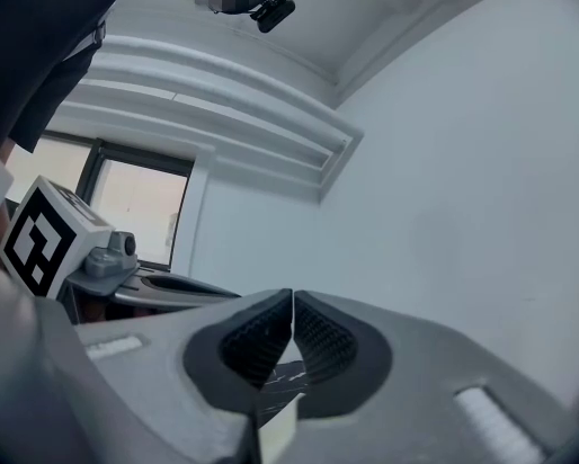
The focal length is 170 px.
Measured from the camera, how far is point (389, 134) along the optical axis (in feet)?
2.92

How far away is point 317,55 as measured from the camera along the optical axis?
4.708 ft

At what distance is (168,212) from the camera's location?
4.125 feet

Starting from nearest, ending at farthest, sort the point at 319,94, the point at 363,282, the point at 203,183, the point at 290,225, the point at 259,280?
1. the point at 363,282
2. the point at 203,183
3. the point at 259,280
4. the point at 290,225
5. the point at 319,94

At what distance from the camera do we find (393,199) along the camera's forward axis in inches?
33.76

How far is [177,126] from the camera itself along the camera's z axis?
3.267 feet

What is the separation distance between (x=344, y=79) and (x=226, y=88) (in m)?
1.56

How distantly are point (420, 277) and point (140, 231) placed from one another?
75.00 inches

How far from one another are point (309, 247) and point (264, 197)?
55.9 centimetres

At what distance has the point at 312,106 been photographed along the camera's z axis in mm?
902

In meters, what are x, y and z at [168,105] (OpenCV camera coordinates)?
(-0.890, -0.890, 0.874)

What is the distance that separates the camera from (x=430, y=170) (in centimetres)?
66.1

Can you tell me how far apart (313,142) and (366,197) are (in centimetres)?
65.0

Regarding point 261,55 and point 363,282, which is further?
point 261,55

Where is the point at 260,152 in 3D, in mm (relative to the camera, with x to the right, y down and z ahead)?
(-247, -672, 1337)

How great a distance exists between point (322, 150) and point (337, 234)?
0.81 m

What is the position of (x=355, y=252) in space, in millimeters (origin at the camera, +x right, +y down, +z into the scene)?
(426, 141, 1071)

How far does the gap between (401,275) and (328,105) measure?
6.151 feet

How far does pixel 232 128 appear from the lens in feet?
3.85

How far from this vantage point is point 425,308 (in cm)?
62.6

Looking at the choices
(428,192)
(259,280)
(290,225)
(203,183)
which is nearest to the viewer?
(428,192)

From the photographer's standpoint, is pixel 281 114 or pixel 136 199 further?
pixel 136 199

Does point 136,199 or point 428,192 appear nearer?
point 428,192
